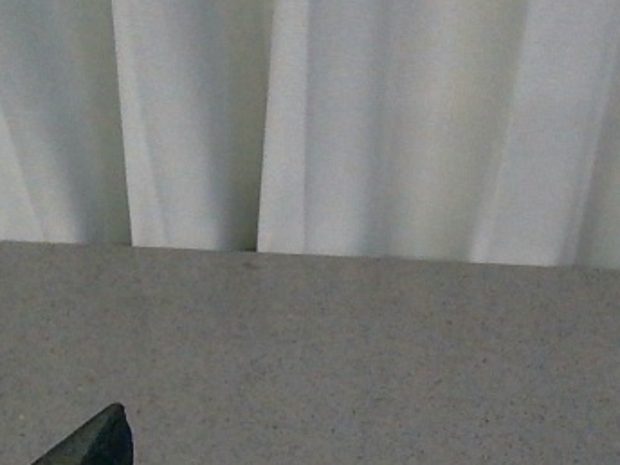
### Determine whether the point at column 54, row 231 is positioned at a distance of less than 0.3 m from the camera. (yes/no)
no

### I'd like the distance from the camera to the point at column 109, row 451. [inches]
about 4 in

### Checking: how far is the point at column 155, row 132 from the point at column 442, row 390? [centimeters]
about 33 cm

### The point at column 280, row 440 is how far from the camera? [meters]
about 0.47 m

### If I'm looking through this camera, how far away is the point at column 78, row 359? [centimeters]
about 56 cm

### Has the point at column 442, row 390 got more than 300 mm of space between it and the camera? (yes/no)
yes

